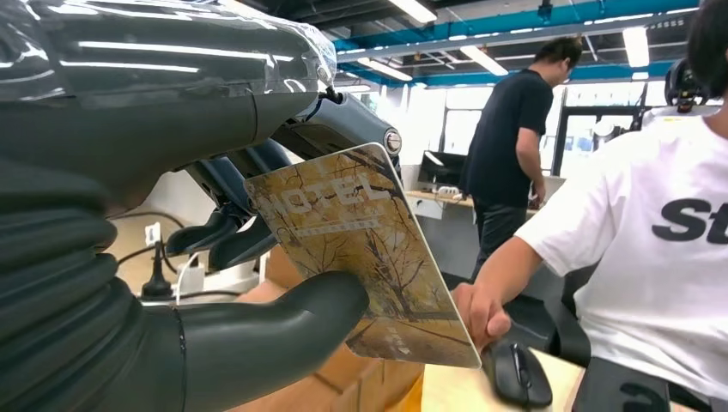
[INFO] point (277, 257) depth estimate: 366 millimeters
